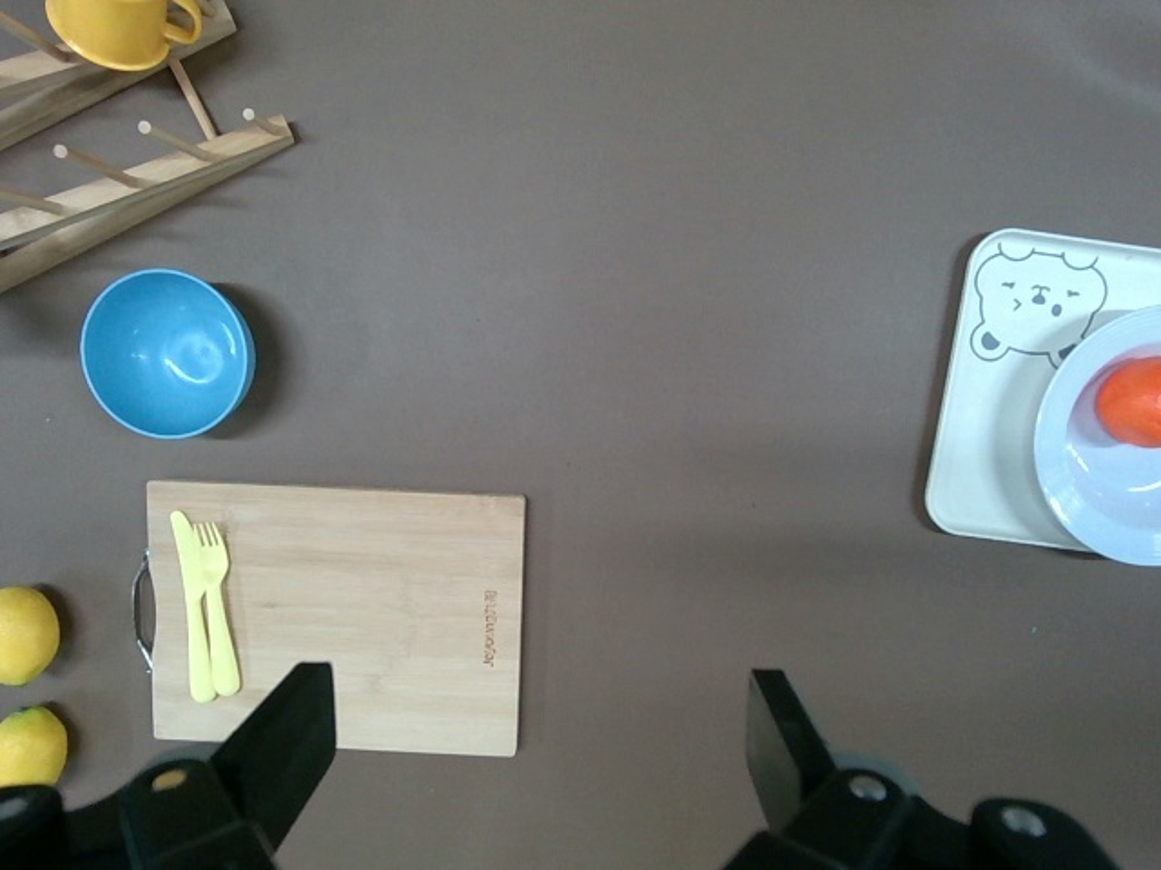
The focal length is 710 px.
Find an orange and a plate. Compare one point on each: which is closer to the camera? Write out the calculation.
Orange: pixel (1134, 401), depth ≈ 56.3 cm
Plate: pixel (1089, 492), depth ≈ 62.0 cm
Compare the depths: 56.3 < 62.0
Answer: orange
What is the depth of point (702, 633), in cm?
63.5
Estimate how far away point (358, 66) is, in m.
0.587
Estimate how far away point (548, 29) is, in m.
0.584
